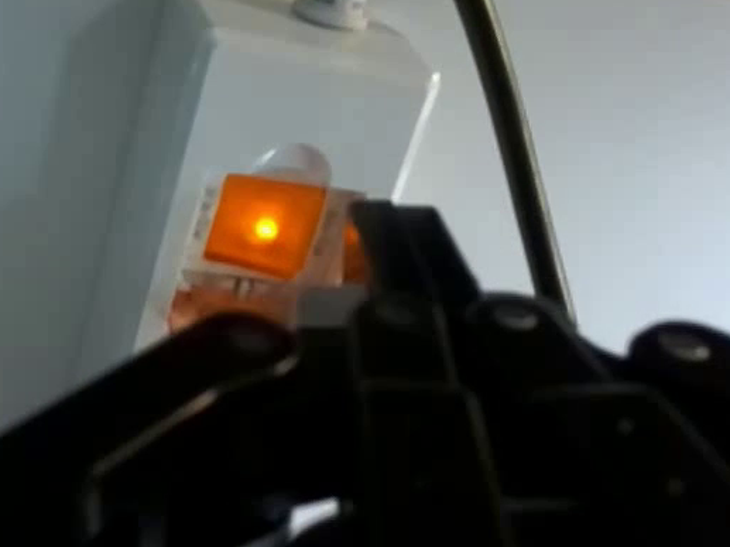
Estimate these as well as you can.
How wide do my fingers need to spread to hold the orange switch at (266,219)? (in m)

0.020 meters

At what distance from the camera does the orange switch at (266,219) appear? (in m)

0.198 meters

